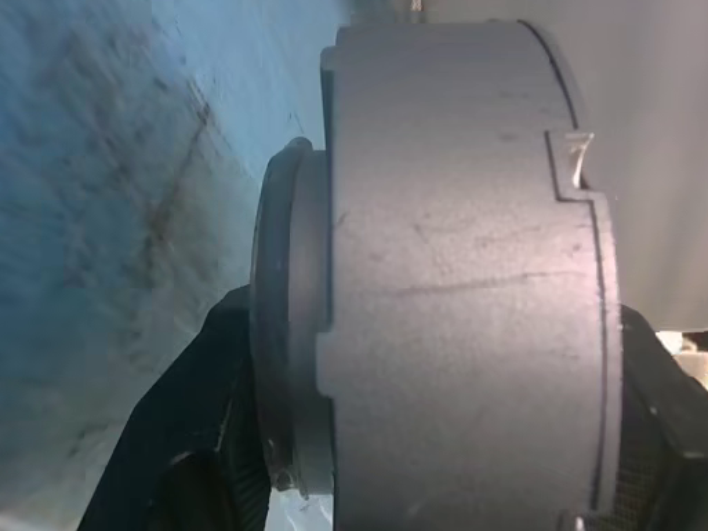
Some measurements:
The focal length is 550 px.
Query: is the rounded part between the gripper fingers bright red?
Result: No, it's grey.
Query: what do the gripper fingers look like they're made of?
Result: They look like black plastic or rubber.
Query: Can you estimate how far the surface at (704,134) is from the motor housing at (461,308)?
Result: 58.6 centimetres
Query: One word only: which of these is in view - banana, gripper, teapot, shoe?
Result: Gripper
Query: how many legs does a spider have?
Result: Eight legs.
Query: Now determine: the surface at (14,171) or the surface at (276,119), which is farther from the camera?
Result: the surface at (276,119)
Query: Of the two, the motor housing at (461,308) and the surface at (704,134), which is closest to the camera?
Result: the motor housing at (461,308)
